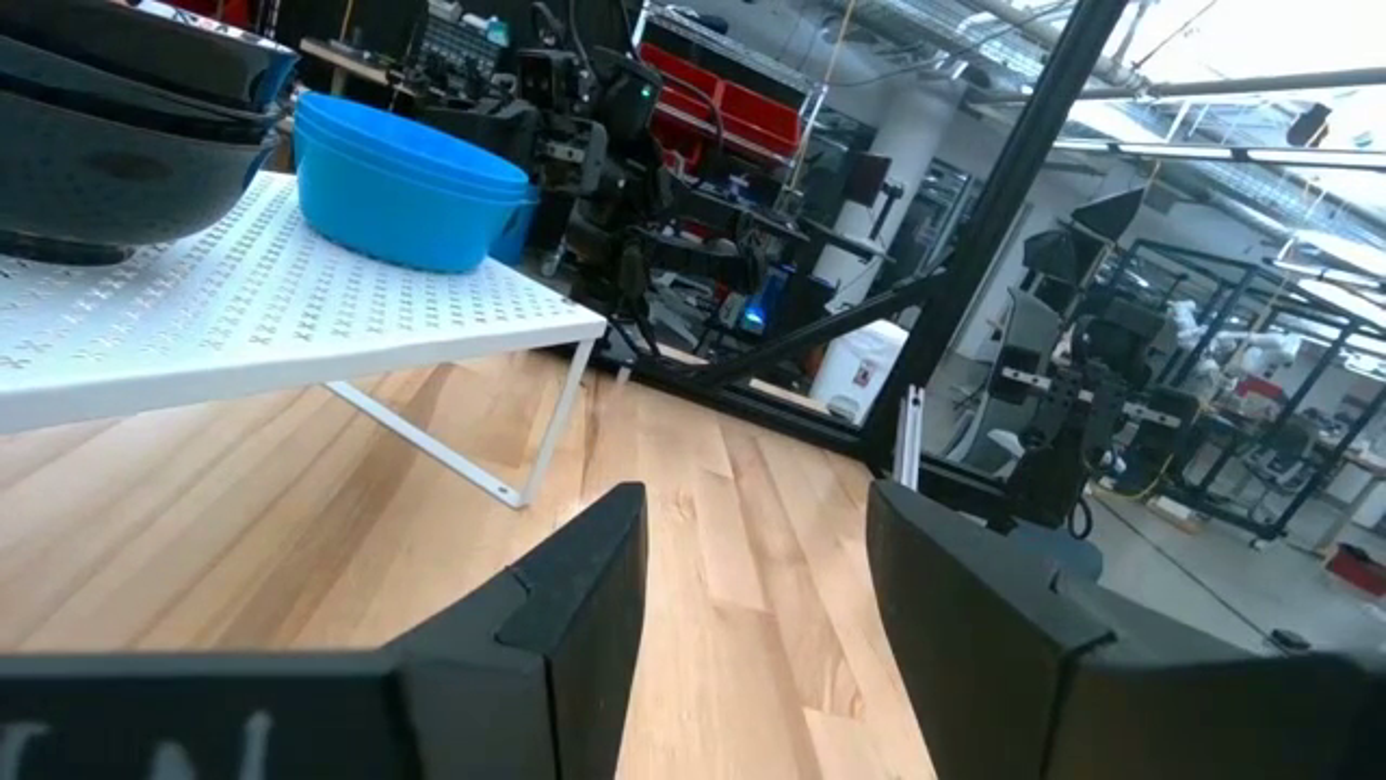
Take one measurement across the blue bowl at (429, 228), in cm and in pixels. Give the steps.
Real size ≈ 4.2 cm
Edge pixels: (381, 259), (406, 178)
Size in the image = √((406 − 381)² + (259 − 178)²) = 85 px
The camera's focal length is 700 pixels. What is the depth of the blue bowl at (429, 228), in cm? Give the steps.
Depth = focal length × real size / size in the image = 700 × 4.2 / 85 = 34.6 cm
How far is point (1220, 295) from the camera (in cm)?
416.8
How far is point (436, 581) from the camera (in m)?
0.36
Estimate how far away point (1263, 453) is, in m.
4.14
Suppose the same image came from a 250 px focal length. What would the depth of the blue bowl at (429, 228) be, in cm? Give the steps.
Depth = focal length × real size / size in the image = 250 × 4.2 / 85 = 12.4 cm
